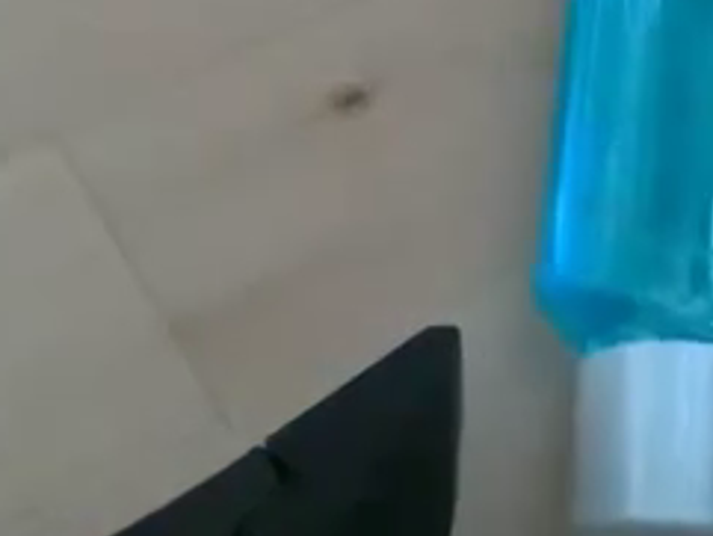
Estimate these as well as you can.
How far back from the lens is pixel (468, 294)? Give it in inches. The depth is 4.7 inches.
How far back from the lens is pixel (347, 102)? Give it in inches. The depth is 5.1 inches.
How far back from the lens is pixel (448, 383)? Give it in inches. The depth is 3.7 inches.
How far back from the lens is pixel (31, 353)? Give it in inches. The depth is 4.6 inches.
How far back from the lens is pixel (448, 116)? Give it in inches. The depth is 5.1 inches.
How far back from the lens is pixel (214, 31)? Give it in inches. The depth is 5.3 inches.
